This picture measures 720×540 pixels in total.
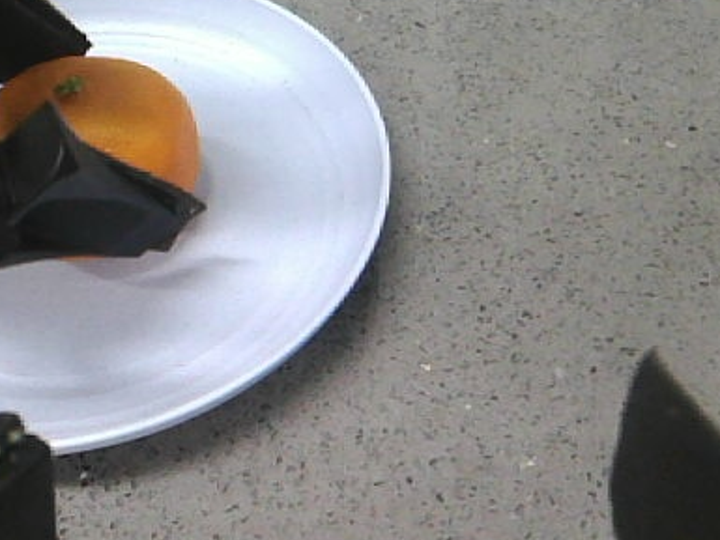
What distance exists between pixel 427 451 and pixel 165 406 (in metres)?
0.08

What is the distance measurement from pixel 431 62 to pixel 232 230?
12.8 cm

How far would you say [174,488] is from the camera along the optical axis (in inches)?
10.95

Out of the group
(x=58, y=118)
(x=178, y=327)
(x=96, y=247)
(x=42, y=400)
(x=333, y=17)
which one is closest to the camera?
(x=58, y=118)

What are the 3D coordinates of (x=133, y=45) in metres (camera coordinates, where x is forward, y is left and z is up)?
(0.394, 0.099, 0.098)

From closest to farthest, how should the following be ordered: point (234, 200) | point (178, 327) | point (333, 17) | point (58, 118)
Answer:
1. point (58, 118)
2. point (178, 327)
3. point (234, 200)
4. point (333, 17)

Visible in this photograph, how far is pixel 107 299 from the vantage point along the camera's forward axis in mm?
320

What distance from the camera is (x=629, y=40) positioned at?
41.7cm

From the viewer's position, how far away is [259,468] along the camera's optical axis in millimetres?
283

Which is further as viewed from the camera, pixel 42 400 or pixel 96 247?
pixel 42 400

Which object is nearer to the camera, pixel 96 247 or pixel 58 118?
pixel 58 118

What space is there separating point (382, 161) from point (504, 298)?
6.5 centimetres

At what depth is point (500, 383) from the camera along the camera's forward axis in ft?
1.00

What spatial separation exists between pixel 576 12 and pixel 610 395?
20.4 centimetres

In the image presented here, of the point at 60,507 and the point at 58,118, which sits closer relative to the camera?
the point at 58,118

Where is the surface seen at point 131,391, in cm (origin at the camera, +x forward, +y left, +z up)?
(29.4, 7.3, -3.9)

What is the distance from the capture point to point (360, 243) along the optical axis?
31.3 cm

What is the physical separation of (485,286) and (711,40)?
18.1cm

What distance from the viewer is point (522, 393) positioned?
303 millimetres

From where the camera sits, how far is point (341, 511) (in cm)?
27.6

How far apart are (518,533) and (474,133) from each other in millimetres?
167

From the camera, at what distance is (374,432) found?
0.29 m

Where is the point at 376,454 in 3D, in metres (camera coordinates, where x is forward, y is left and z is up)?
(0.287, -0.005, -0.057)
